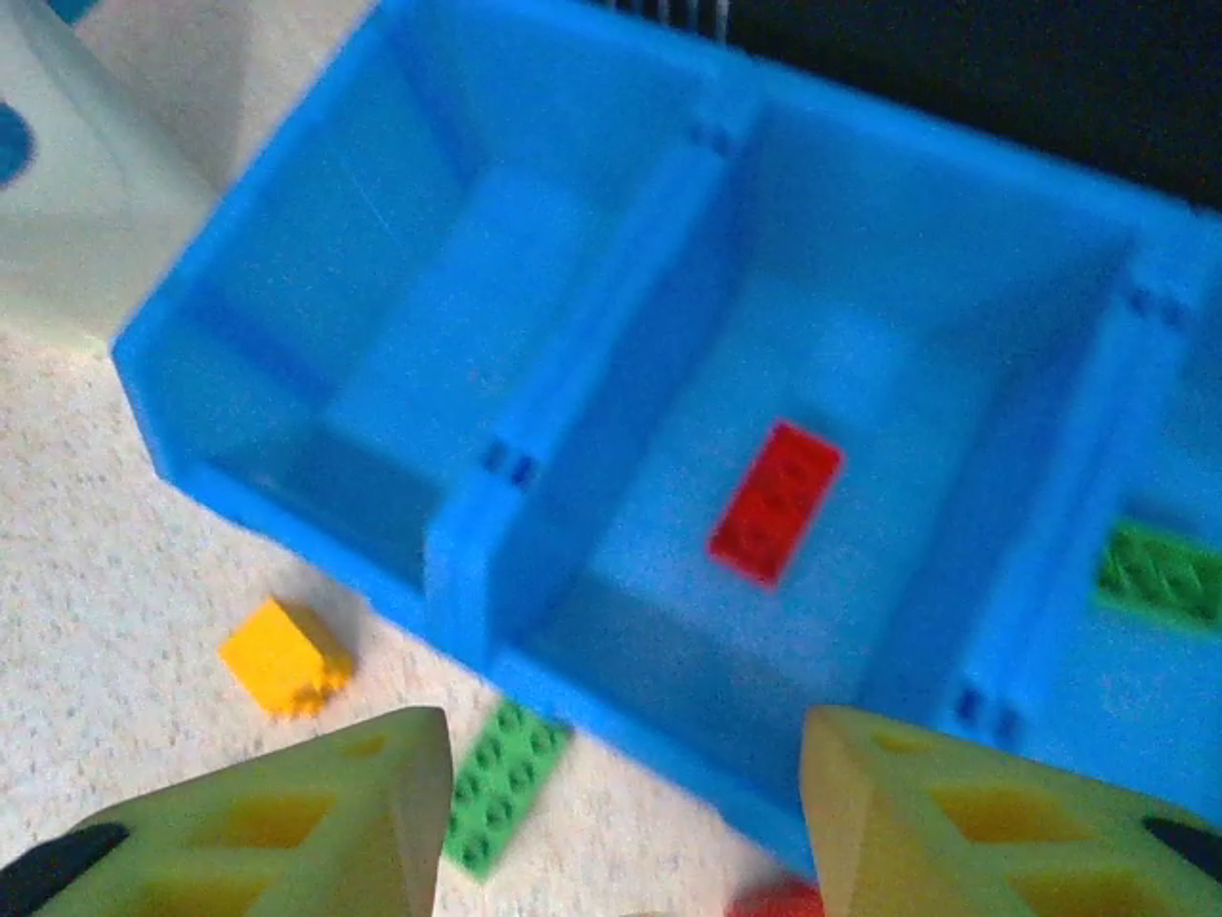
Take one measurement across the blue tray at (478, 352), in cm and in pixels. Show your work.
Actual size ≈ 31.7 cm
Opposite edges: (211, 225), (1090, 576)
Size in the image = √((1090 - 211)² + (576 - 225)²) = 946 px
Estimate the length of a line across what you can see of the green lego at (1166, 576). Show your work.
Actual size ≈ 3.0 cm
Opposite edges: (1155, 615), (1178, 540)
Size in the image = √((1178 - 1155)² + (615 - 540)²) = 78 px
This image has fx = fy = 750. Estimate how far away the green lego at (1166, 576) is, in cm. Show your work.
Distance from the camera = focal length · actual size / size in the image = 750 · 3.0 / 78 = 28.8 cm
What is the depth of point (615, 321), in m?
0.24
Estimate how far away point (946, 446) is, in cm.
32.8
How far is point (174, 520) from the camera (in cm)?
36.5
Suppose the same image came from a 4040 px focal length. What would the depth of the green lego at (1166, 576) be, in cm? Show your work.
Distance from the camera = focal length · actual size / size in the image = 4040 · 3.0 / 78 = 155.4 cm
